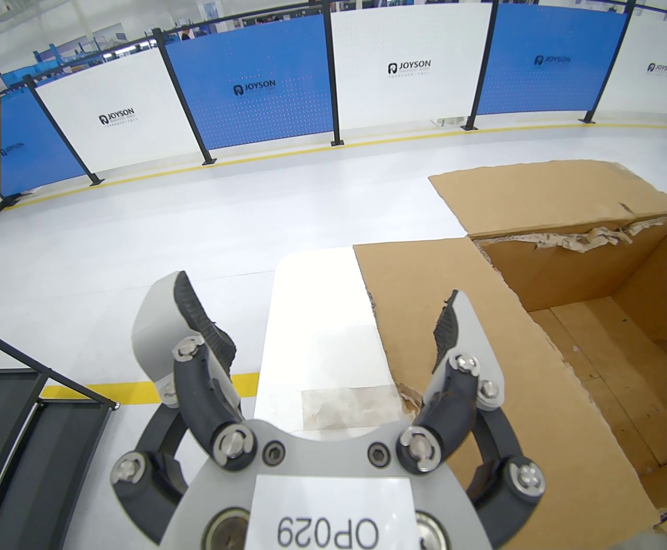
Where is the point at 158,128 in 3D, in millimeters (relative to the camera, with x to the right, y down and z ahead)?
(-1686, -1558, 2441)

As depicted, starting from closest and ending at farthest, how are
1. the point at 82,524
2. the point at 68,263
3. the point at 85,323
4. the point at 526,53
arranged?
the point at 82,524 < the point at 85,323 < the point at 68,263 < the point at 526,53

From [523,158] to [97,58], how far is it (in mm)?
3905

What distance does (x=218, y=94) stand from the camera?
2.281 metres

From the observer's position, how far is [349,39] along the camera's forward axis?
205.1 cm

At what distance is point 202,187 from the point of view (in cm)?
224.8

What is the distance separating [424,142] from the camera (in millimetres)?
2466

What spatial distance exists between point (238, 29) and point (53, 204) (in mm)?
2524

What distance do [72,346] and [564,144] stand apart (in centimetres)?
410.4

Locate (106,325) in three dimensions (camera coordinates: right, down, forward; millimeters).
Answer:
(-1148, 232, 1269)

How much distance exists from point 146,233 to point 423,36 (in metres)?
2.840

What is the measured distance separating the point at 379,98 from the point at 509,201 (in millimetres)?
2719

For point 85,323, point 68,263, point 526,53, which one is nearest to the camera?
point 85,323

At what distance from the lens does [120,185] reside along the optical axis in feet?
8.236

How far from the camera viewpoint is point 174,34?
195.2 centimetres

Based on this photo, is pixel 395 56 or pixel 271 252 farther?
pixel 395 56

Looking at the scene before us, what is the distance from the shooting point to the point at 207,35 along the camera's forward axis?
1.971 metres

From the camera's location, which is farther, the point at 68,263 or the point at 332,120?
the point at 332,120

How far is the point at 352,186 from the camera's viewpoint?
1998mm

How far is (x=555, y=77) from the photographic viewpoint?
7.382 feet

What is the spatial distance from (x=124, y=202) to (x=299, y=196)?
5.498ft

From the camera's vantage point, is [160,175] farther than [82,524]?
Yes

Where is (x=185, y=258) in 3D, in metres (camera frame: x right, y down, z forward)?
(-0.879, -0.149, 1.572)
